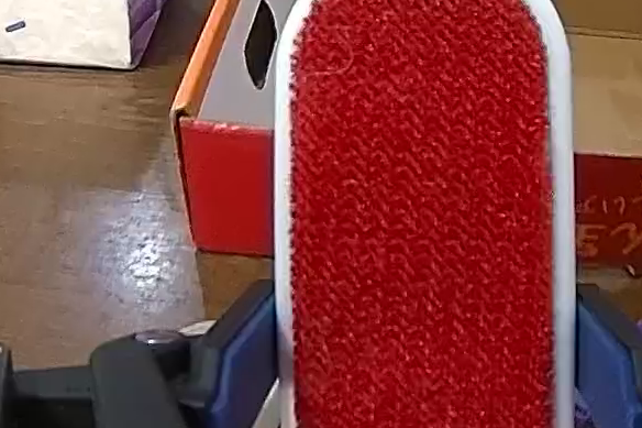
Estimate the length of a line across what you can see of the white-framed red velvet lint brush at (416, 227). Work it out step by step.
Real span ≈ 5.0 cm
Edges: (274, 230), (575, 225)
Apparent span = √((575 - 274)² + (230 - 225)²) = 301 px
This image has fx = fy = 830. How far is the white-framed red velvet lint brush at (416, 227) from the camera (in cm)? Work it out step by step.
Depth = focal length × real span / apparent span = 830 × 5.0 / 301 = 13.8 cm
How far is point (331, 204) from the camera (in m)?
0.135
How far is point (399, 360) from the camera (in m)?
0.130
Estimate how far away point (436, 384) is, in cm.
13.0
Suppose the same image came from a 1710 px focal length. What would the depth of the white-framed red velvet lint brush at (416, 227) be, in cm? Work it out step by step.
Depth = focal length × real span / apparent span = 1710 × 5.0 / 301 = 28.4 cm
